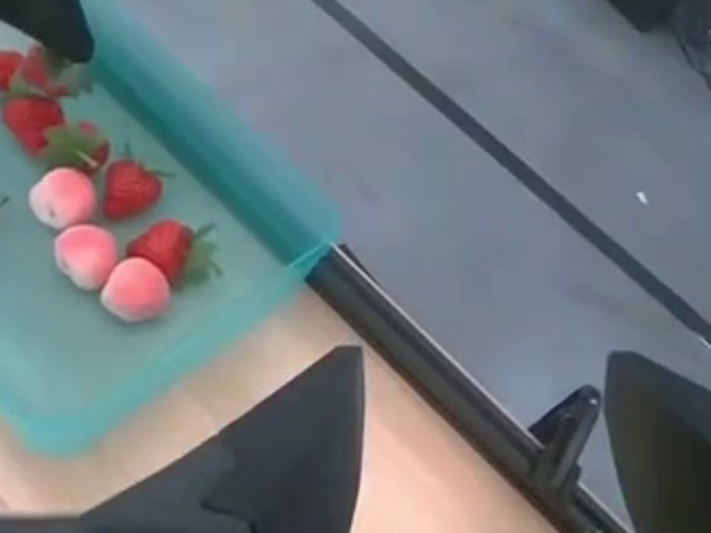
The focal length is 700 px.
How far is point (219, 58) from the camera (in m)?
1.704
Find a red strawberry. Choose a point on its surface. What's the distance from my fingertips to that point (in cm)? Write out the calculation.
Where the fingertips would meet: at (489, 395), depth ≈ 10.9 cm
Red strawberry: at (33, 114), depth ≈ 39.4 cm
Forward = object depth - fingertip depth = 39.4 - 10.9 = 28.5 cm
Right of the fingertips ≈ -23.2 cm
Down from the fingertips ≈ -11.1 cm
Distance = √(forward² + right² + down²) = √(28.5² + (-23.2)² + (-11.1)²) = 38.4 cm
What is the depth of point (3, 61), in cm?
41.6
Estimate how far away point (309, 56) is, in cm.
183.0
